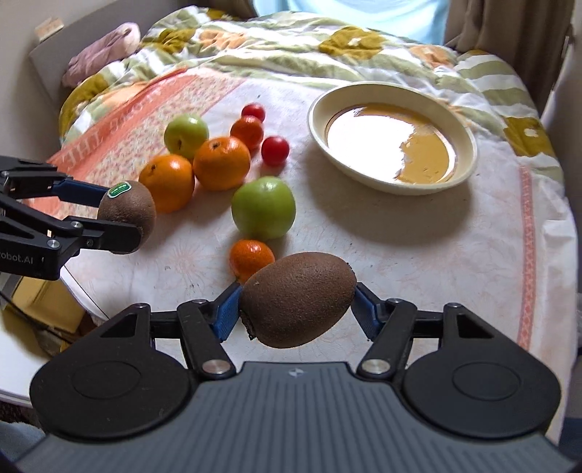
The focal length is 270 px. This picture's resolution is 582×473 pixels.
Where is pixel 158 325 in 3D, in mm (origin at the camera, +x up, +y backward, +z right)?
(-35, -81, -47)

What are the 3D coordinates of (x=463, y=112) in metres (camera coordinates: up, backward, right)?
(0.310, -0.605, 0.471)

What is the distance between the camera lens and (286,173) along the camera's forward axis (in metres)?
0.282

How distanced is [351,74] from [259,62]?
32.6 cm

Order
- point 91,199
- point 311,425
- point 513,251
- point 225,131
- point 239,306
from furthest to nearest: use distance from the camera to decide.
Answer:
point 225,131 → point 513,251 → point 91,199 → point 239,306 → point 311,425

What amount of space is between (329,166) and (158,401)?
0.885 ft

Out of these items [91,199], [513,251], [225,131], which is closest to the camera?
[91,199]

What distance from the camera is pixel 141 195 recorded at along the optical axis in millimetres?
165

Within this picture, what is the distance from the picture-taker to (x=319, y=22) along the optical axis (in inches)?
37.55

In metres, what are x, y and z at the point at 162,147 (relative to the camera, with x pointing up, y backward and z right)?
(0.103, -0.327, -0.179)

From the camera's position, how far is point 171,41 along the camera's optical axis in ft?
3.089

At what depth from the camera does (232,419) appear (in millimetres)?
40

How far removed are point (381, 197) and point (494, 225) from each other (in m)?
0.134

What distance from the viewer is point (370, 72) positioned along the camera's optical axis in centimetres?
73.6

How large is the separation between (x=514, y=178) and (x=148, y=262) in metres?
0.435

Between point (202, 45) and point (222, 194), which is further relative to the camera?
point (202, 45)

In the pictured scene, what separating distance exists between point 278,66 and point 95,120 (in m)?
0.661

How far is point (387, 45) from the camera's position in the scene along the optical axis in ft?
2.495

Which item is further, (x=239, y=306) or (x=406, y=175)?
(x=406, y=175)

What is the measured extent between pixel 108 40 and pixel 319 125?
1.232 metres

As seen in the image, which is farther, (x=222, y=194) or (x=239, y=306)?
(x=222, y=194)

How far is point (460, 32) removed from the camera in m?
0.817

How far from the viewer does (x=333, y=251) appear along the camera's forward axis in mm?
229
